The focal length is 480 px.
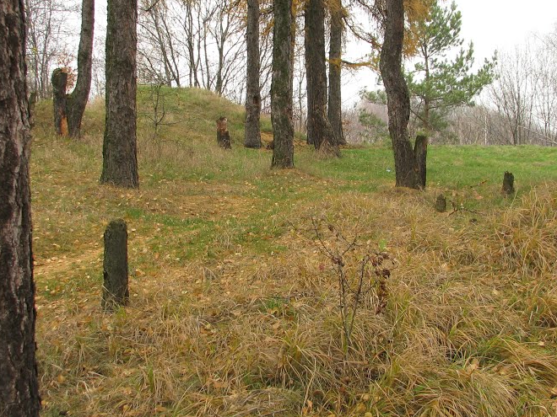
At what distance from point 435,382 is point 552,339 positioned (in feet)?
3.80

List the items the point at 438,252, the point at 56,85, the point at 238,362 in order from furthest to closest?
the point at 56,85 > the point at 438,252 > the point at 238,362

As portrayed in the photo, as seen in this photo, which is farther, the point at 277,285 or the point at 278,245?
the point at 278,245

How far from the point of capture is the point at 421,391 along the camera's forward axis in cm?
281

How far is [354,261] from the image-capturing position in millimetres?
4465

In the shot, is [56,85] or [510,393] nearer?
[510,393]

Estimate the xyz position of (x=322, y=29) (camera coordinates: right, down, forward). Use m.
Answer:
(1.36, -5.55, 14.51)

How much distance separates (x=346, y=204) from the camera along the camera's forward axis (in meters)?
6.97

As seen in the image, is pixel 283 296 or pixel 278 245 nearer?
pixel 283 296

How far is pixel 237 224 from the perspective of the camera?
679 cm

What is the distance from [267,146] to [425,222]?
1001cm

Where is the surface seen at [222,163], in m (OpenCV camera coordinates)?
(-1.35, -1.09, 11.39)

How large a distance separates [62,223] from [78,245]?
0.77 m

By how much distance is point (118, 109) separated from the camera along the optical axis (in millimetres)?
8091

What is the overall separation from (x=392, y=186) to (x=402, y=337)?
5.82 metres

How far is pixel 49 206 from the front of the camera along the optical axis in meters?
7.54

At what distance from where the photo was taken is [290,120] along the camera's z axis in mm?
10906

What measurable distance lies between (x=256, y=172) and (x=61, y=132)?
573 cm

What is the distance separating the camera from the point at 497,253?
476 cm

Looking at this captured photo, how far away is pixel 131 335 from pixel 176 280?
1.16 metres

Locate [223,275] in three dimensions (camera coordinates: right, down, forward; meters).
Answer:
(-0.58, 0.69, 4.98)

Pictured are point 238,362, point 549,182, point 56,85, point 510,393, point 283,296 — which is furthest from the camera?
point 56,85

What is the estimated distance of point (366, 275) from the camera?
4016mm
